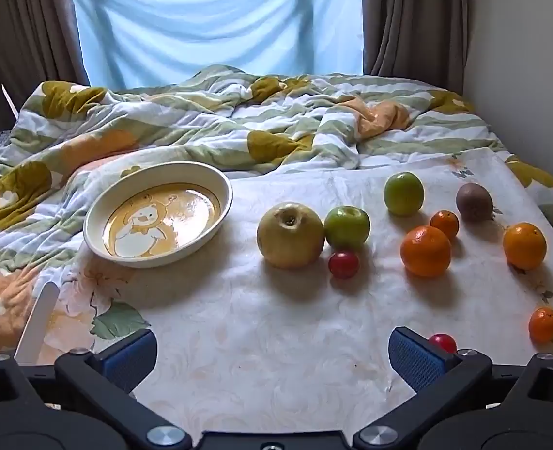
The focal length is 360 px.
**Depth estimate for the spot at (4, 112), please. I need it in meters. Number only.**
1.238

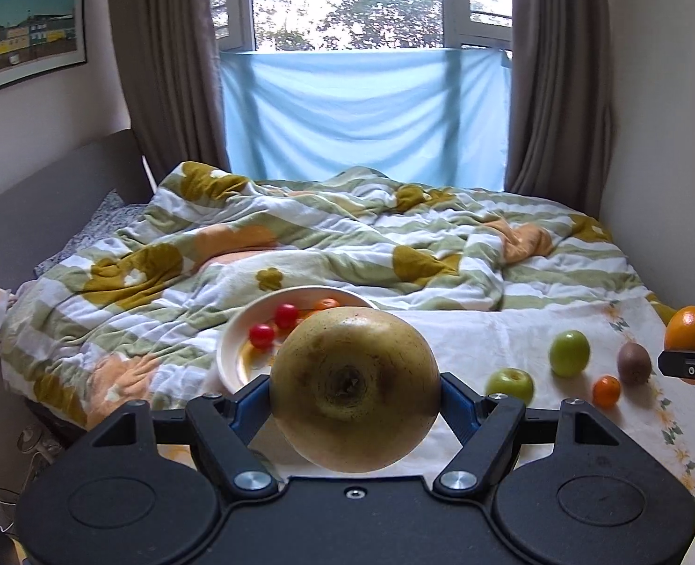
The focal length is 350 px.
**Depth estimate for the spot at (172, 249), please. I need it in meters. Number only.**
0.887

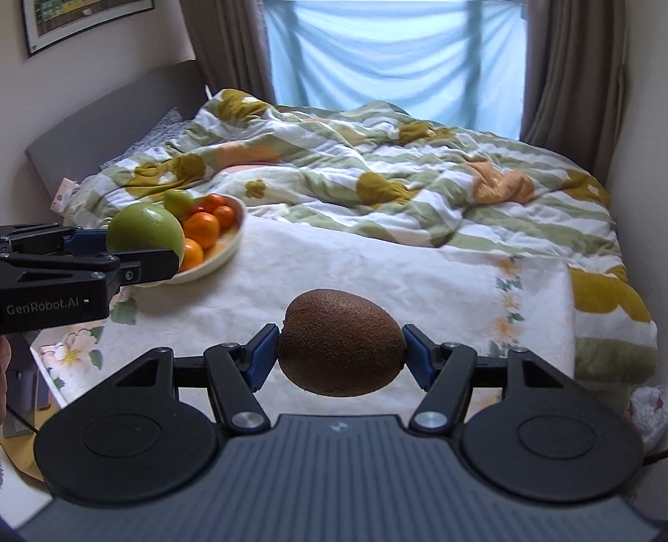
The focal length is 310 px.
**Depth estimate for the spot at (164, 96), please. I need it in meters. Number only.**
1.251

